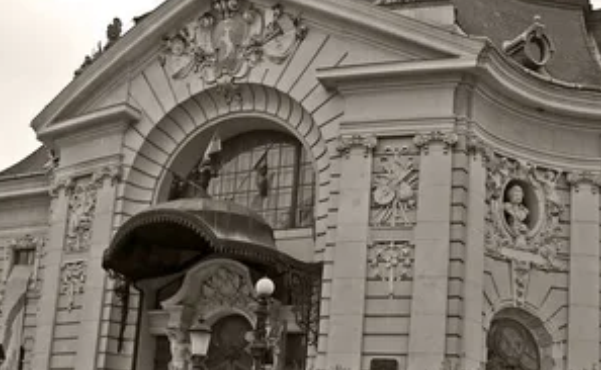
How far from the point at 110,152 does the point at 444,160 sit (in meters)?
10.4

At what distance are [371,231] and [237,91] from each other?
20.2 ft

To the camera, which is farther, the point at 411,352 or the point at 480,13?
the point at 480,13

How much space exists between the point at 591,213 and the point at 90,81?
1490 centimetres

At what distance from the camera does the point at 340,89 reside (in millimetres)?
25031

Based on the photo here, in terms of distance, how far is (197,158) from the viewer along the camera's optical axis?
2886 cm

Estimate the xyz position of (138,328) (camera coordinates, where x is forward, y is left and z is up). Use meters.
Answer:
(26.94, 4.45, -3.95)

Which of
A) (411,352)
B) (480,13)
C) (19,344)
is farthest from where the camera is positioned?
(19,344)

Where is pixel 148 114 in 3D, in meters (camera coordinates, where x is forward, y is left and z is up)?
(28.46, 4.36, 2.03)

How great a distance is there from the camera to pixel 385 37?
24.9 m

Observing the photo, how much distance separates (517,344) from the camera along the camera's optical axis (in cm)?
2426

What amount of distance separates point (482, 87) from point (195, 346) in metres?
11.5

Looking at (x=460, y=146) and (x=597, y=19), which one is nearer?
(x=460, y=146)

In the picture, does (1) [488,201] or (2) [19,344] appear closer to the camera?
(1) [488,201]

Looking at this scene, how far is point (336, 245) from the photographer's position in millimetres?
23737

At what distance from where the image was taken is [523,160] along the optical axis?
82.6ft

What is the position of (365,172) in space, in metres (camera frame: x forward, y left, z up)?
(24.00, -1.57, 0.29)

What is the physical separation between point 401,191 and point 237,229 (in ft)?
13.2

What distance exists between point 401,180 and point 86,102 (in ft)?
37.3

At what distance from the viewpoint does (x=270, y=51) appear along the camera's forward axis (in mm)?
26674

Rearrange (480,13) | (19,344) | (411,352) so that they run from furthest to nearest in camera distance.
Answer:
(19,344) → (480,13) → (411,352)

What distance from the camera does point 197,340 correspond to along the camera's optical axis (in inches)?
635

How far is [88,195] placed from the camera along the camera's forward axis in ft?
94.7
